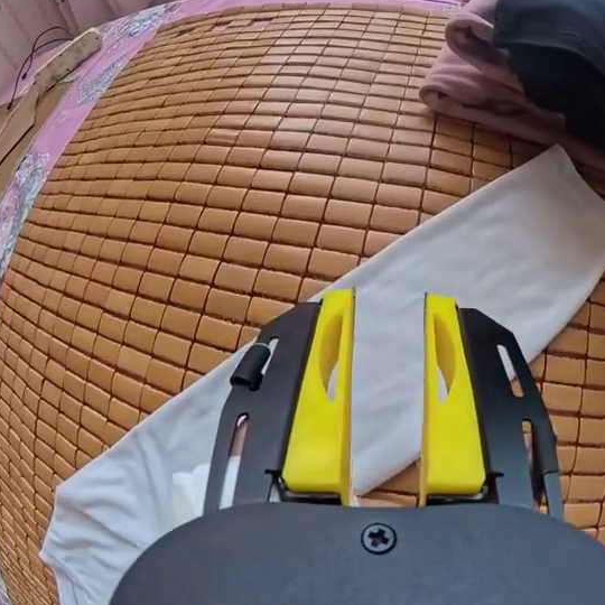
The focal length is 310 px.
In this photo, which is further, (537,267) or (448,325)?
(537,267)

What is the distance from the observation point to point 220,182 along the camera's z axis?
1.032ft

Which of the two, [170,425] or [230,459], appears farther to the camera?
[170,425]

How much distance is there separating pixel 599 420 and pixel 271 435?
27.1 centimetres

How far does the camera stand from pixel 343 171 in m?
0.282

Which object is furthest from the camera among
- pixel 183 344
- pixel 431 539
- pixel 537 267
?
pixel 183 344

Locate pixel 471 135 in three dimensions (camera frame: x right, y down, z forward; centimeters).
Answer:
(16.3, -17.4, 26.1)

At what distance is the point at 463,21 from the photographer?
188mm

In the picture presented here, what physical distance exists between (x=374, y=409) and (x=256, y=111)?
0.340 metres

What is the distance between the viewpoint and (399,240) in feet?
0.813

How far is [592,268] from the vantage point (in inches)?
7.72

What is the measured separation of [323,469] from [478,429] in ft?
0.125

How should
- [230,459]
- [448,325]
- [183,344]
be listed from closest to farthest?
1. [230,459]
2. [448,325]
3. [183,344]

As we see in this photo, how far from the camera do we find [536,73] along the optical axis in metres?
0.159

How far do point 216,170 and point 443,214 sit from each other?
0.236m

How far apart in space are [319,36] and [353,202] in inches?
12.02

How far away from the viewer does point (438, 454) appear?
6.2 centimetres

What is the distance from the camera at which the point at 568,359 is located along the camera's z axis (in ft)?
0.623

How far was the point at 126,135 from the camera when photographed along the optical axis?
38.8 centimetres

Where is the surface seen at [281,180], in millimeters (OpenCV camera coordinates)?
(-24, -116, 296)

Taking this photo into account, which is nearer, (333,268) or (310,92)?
(333,268)

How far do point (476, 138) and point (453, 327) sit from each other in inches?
10.71

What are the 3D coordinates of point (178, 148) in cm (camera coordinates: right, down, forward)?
(-15.7, -17.8, 34.7)
